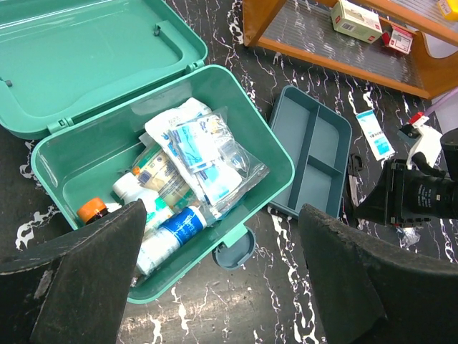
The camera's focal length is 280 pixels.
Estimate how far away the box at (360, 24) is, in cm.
62.6
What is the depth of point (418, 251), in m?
0.537
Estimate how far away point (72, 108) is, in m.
0.243
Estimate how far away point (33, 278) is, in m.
0.064
